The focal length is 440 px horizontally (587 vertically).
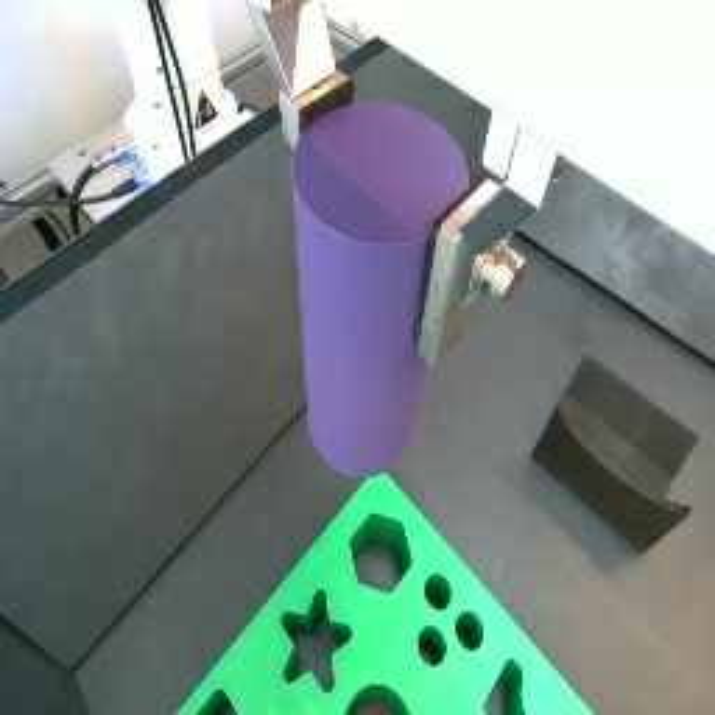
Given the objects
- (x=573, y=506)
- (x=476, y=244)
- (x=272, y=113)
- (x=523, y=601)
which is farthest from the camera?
(x=272, y=113)

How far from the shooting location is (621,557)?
0.415 metres

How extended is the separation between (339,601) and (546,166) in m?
0.317

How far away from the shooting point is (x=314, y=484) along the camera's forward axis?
1.485ft

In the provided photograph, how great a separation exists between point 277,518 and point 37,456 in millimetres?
210

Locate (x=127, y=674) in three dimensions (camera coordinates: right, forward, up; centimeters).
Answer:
(-19.1, 37.2, -20.3)

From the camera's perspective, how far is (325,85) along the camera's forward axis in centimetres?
14.2

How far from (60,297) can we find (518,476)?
44.7cm

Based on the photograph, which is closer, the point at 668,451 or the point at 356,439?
the point at 356,439

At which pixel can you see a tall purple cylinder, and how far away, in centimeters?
[372, 294], 12.4 centimeters

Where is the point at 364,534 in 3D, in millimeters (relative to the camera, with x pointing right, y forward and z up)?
(14, 403, -120)

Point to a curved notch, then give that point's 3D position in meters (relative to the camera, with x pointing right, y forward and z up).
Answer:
(624,448), at (0.293, 0.461, -0.070)

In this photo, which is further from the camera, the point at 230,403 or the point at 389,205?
the point at 230,403

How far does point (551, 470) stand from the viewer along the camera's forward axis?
1.486ft

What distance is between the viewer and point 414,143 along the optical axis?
136mm

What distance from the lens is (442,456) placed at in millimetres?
467

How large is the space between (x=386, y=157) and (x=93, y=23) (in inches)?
31.56

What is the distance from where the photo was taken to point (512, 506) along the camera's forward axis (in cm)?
44.0

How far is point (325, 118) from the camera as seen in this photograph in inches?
5.56

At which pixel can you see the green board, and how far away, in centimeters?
(378,629), 34.2 centimeters
